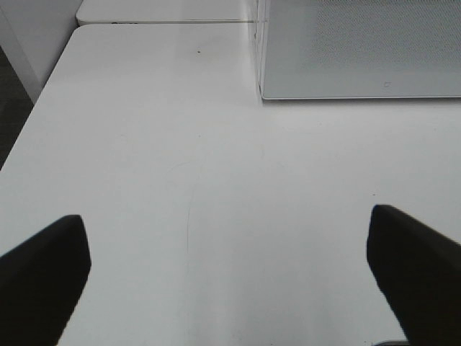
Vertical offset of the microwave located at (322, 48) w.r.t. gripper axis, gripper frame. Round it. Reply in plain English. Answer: Should be 4 centimeters up.
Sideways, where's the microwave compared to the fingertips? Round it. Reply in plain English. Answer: That's 13 centimeters to the right.
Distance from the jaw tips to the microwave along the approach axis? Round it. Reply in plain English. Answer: 38 centimeters in the pointing direction.
